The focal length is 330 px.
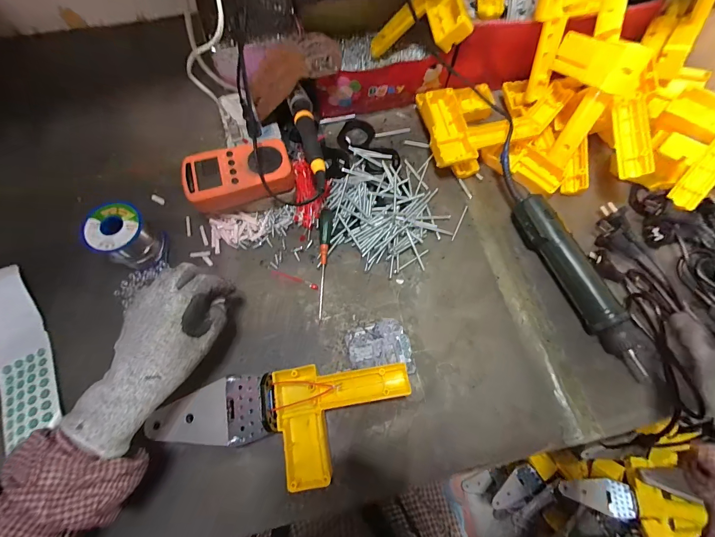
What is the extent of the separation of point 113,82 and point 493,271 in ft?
2.080

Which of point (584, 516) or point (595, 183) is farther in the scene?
point (584, 516)

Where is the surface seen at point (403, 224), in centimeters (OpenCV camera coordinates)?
(6.1, -5.8, 43.5)

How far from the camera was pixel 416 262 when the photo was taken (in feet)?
1.403

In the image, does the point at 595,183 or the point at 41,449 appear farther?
the point at 595,183

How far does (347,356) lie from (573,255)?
0.990 feet

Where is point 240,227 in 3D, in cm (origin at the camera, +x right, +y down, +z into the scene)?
(-15.5, -5.5, 43.2)

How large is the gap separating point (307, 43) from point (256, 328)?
382 millimetres

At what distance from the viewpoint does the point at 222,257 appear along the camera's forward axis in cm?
42.6

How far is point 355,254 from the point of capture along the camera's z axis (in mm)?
431

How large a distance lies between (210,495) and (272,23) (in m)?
0.638

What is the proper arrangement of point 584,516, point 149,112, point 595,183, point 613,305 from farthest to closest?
1. point 584,516
2. point 149,112
3. point 595,183
4. point 613,305

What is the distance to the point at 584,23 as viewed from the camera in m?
0.427

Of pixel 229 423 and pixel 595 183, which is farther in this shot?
pixel 595 183

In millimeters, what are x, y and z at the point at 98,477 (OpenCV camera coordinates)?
(-198, 160, 249)

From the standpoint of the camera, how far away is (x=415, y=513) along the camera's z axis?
0.467 meters

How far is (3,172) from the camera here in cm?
51.9

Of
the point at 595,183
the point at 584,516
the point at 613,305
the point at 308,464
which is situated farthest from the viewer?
the point at 584,516

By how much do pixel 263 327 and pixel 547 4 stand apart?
53.1 cm

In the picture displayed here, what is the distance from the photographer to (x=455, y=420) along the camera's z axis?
367mm

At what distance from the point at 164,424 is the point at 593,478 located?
909 millimetres

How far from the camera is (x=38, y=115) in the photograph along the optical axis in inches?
21.70

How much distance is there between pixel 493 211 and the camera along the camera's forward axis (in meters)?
0.462
